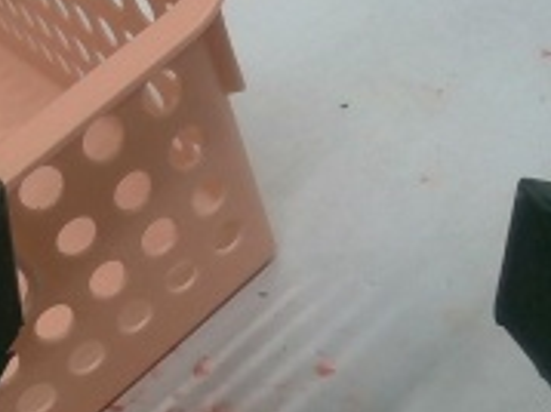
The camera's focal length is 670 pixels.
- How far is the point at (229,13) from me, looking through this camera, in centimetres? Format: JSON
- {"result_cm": 28.0}
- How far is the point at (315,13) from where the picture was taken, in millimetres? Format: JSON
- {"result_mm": 263}
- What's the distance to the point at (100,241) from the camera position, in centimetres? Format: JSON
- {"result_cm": 13.7}
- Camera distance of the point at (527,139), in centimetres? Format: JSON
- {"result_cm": 19.3}
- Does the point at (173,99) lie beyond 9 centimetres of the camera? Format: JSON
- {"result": true}
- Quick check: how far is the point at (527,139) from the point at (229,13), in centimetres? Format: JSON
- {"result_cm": 13.8}
